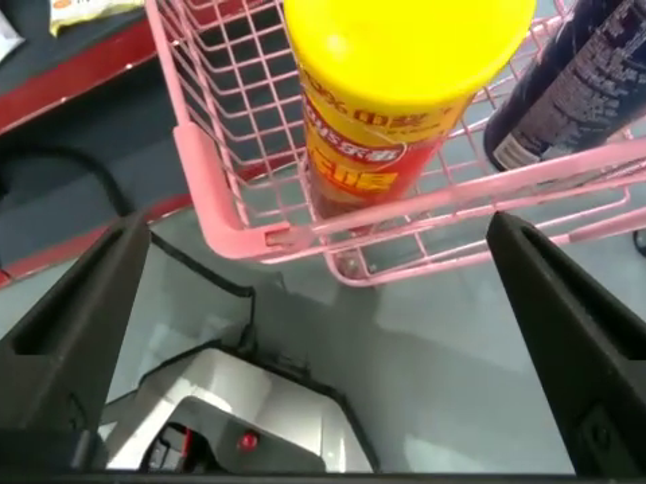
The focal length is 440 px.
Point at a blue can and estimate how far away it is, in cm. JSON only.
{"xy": [631, 47], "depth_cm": 16.9}
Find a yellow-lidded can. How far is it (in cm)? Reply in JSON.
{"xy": [399, 58], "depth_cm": 11.1}
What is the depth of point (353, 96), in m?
0.119
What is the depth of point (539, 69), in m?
0.225
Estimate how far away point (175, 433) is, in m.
0.778
